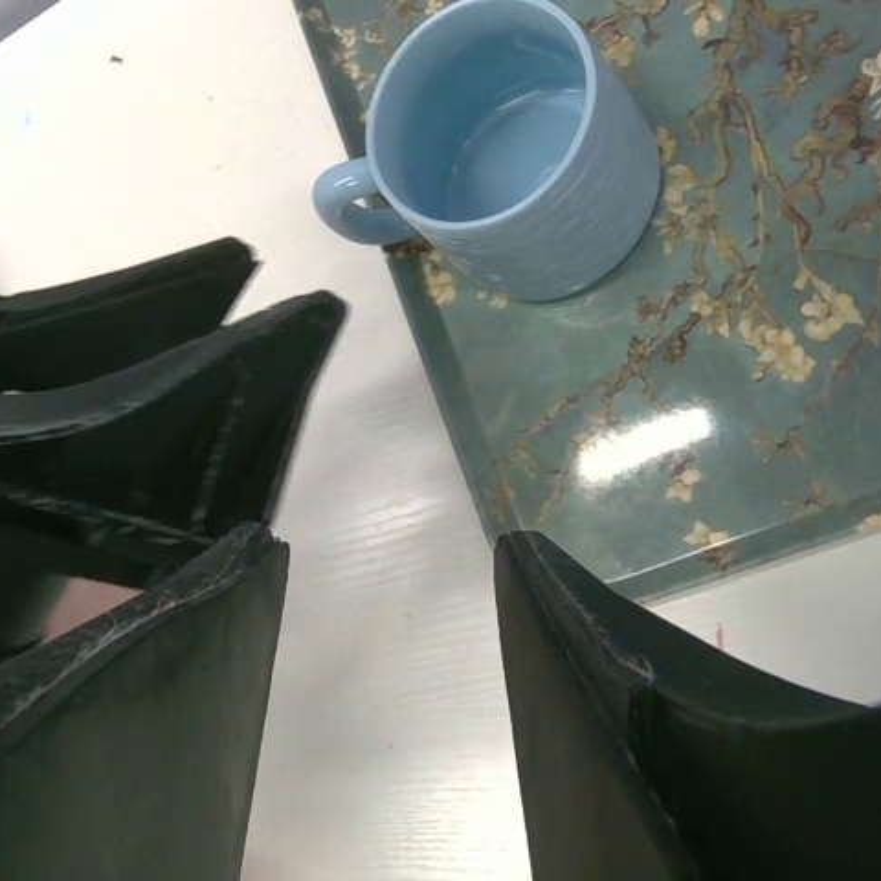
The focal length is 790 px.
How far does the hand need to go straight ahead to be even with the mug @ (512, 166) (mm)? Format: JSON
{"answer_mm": 253}
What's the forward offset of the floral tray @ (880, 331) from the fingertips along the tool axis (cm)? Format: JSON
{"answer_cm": 14.0}
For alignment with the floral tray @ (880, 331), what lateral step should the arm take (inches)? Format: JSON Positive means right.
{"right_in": 7.2}
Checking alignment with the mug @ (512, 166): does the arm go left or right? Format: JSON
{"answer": "right"}
